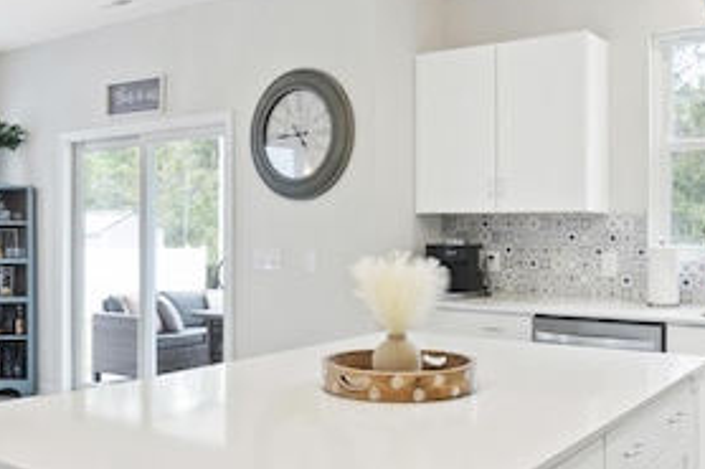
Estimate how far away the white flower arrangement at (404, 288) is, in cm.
193.2
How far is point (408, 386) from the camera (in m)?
1.876
